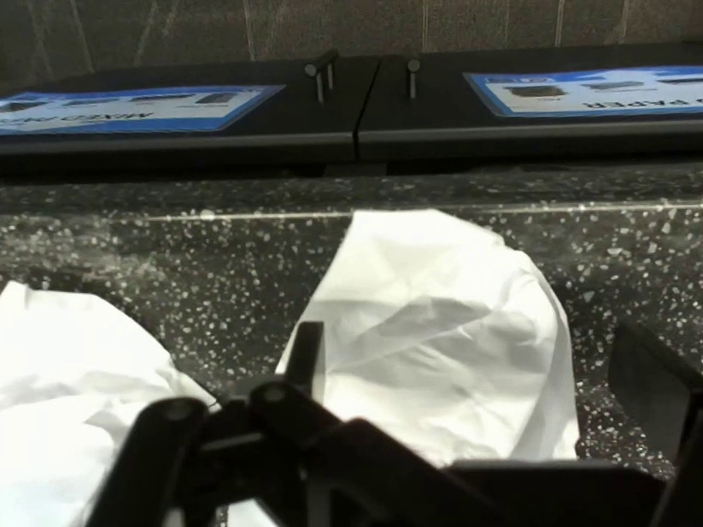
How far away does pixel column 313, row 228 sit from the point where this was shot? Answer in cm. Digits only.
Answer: 17.6
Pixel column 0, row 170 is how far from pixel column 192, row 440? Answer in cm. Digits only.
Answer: 36.6
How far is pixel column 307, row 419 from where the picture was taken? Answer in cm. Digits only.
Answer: 9.9
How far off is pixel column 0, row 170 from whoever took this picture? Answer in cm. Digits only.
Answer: 37.7
